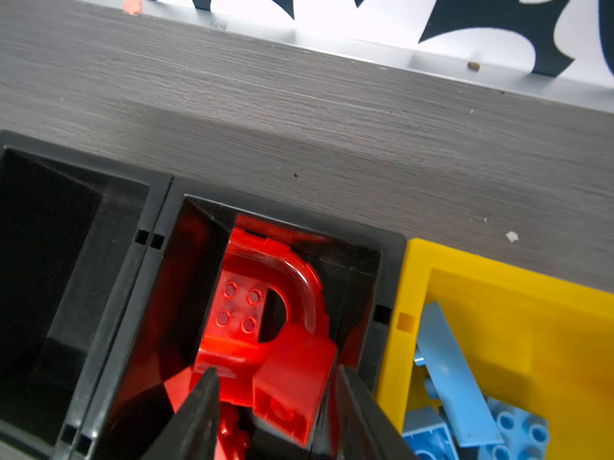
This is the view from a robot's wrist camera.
ok so the point at (582, 73) and the point at (454, 413), which one is further away from the camera in this shot -> The point at (582, 73)
What is the distance between the camera and the point at (589, 45)? -> 21.2 cm
How much distance separates the camera from the point at (56, 375)? -> 17.9 cm
What's the depth to the point at (472, 212)? -> 20.8 cm
What is the distance between the camera and the point at (442, 33)? -> 23.2 cm
Given 30 cm, is the point at (413, 155) nearer the camera than that? Answer yes or no. -> Yes
